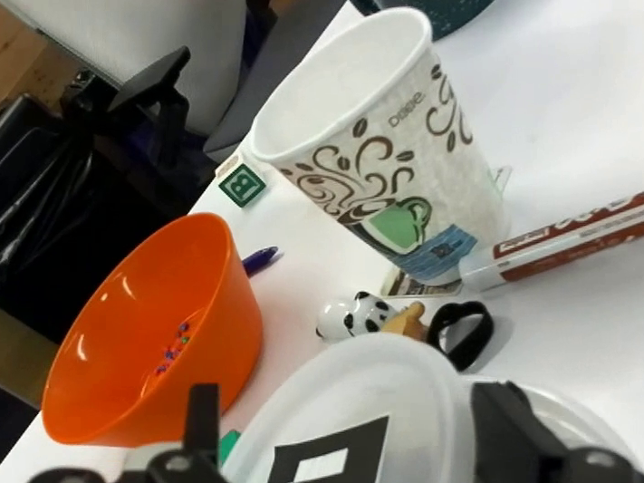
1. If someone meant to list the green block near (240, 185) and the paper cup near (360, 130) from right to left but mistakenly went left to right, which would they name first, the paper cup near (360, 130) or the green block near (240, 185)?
the green block
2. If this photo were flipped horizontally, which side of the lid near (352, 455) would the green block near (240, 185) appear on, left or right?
right
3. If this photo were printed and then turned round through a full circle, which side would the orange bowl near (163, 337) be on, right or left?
left
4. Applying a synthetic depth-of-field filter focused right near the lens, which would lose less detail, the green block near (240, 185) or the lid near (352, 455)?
the lid
